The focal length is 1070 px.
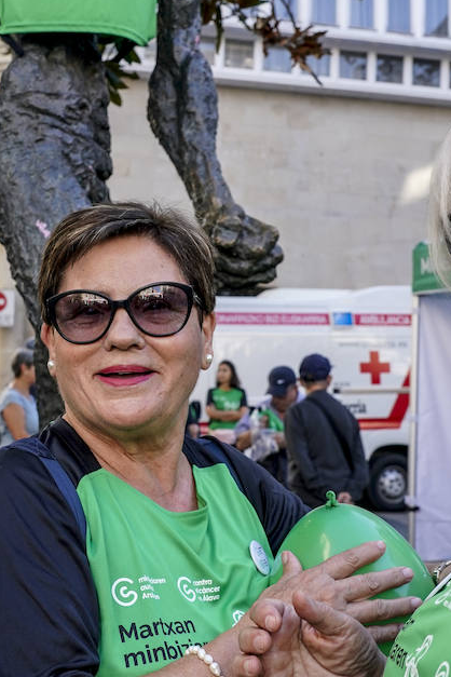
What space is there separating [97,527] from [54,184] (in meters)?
1.05

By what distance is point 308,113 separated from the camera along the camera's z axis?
23245mm

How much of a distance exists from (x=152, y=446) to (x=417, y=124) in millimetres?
23449

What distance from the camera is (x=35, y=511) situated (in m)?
1.50

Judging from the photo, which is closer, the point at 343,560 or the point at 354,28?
the point at 343,560

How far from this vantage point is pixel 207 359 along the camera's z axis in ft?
6.42

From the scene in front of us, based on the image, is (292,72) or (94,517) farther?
(292,72)

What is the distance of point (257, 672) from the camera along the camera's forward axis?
1.44 m

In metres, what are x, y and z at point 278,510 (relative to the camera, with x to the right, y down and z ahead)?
(0.10, 0.31, 1.96)

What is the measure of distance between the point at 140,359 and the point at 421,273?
5.58 m

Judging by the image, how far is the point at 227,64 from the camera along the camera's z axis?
2252 cm

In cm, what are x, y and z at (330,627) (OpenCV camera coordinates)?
(14, 40, 150)

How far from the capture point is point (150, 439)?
68.8 inches

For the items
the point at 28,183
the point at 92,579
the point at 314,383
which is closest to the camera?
the point at 92,579

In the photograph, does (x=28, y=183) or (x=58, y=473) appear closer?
(x=58, y=473)

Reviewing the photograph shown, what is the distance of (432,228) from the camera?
61.2 inches

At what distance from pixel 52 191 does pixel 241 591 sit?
1074mm

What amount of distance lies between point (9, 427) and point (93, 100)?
5.01 meters

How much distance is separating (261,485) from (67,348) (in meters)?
0.48

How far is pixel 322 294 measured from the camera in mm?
15801

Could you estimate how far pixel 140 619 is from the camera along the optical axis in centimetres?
155

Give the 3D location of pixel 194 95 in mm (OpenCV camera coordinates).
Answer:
(-77, -602, 2627)

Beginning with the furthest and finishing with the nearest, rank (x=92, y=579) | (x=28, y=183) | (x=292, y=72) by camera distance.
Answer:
(x=292, y=72), (x=28, y=183), (x=92, y=579)
